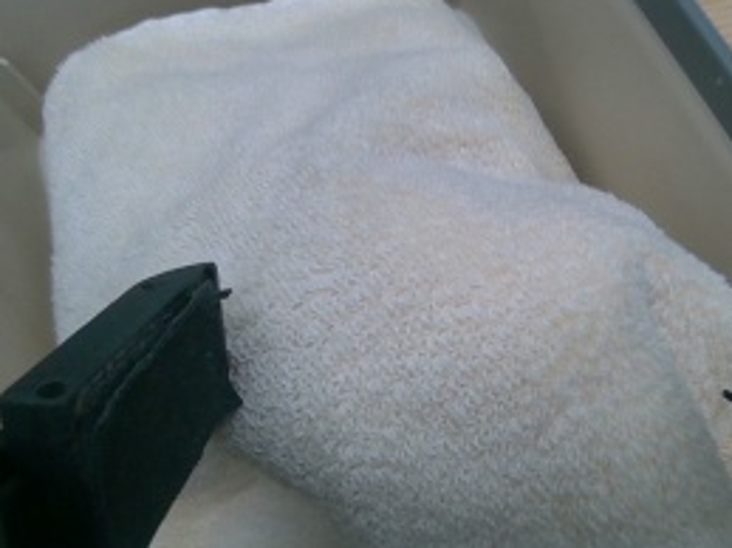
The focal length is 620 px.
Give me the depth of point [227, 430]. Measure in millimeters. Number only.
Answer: 91
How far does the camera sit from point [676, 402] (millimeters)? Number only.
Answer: 90
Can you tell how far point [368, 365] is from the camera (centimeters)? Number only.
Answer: 9.2
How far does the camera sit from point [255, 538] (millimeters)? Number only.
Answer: 114
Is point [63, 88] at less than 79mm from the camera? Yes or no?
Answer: no
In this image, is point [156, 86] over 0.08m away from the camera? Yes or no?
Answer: yes
